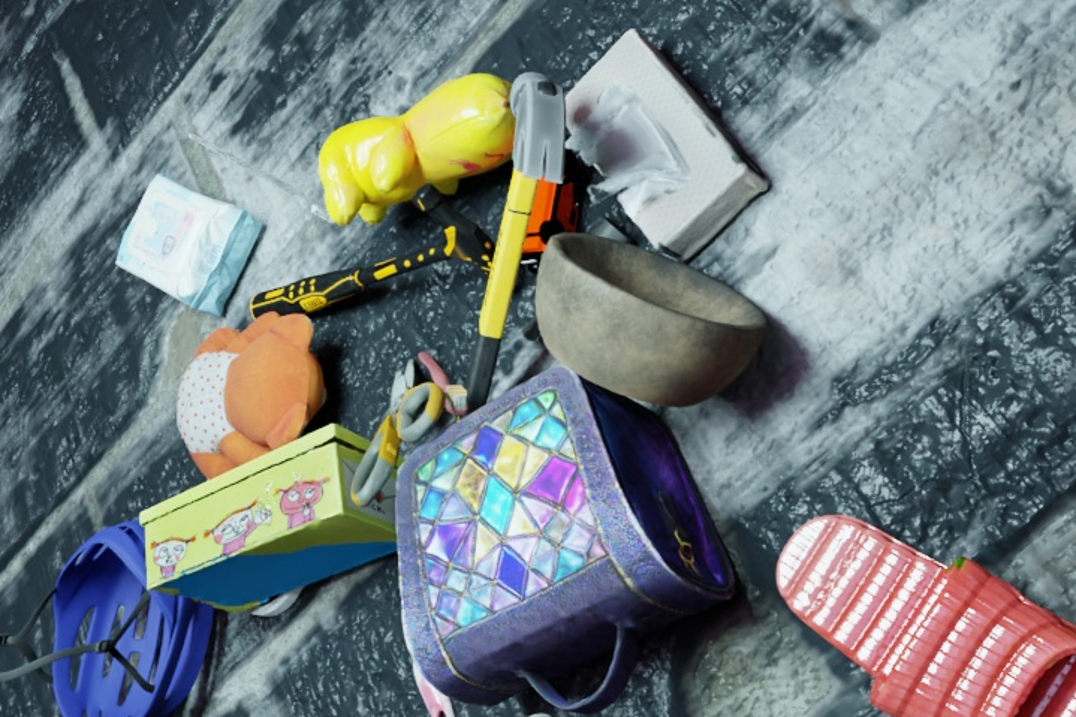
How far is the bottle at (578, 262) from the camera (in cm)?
108.7
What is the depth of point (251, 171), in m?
1.26
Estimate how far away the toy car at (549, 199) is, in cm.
111.3
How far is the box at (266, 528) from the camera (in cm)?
116.6
